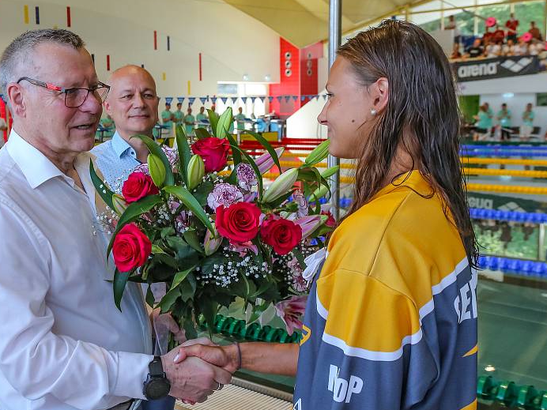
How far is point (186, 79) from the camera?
17.9 metres

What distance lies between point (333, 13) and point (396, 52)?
1.27 metres

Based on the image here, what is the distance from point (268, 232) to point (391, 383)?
0.46m

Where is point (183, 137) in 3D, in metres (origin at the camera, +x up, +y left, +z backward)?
(0.16, 0.21, -1.42)

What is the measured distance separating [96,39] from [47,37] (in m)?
15.3

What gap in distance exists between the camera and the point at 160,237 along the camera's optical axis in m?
1.40

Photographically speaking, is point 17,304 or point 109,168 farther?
point 109,168

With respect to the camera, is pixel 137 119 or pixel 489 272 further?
pixel 489 272

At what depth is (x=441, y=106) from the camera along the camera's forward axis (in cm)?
115

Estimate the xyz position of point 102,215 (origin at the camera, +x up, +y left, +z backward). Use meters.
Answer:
(-0.03, 0.43, -1.53)

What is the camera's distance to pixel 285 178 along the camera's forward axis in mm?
1437

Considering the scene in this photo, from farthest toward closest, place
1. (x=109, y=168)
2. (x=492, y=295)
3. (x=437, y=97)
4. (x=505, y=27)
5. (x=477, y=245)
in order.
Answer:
(x=505, y=27)
(x=492, y=295)
(x=109, y=168)
(x=477, y=245)
(x=437, y=97)

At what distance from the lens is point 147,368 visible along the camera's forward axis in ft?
4.77

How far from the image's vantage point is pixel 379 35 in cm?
116

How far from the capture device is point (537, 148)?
1426cm

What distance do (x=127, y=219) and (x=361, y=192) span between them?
19.9 inches

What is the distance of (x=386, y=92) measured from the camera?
1.13 meters

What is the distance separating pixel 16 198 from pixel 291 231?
2.04 ft

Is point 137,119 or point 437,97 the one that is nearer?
point 437,97

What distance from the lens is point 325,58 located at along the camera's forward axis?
17518 mm

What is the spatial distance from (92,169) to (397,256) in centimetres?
77

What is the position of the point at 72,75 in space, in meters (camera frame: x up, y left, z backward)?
(0.31, 0.49, -1.48)

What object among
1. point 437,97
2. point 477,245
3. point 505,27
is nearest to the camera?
point 437,97
